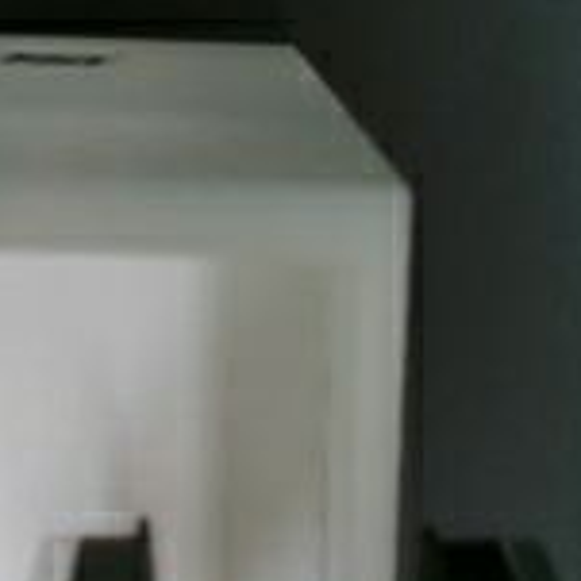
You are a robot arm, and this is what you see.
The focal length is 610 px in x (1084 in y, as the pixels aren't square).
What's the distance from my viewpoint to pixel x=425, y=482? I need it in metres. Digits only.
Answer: 0.198
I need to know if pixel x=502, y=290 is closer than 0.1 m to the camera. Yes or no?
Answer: no
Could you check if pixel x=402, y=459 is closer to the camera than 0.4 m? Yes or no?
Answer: yes
